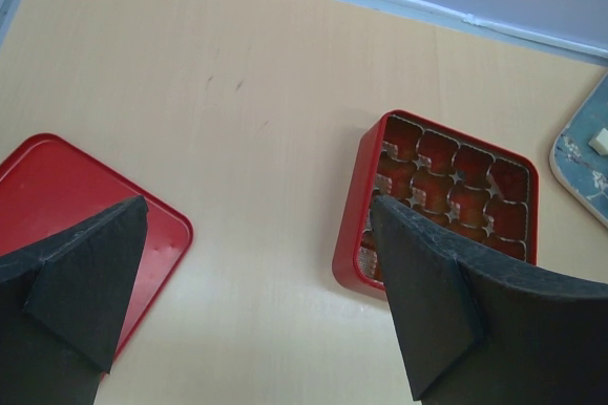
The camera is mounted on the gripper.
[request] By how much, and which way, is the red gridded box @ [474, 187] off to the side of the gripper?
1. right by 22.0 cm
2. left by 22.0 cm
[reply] 1
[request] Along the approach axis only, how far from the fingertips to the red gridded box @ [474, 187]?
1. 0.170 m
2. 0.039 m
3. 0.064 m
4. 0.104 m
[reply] 1
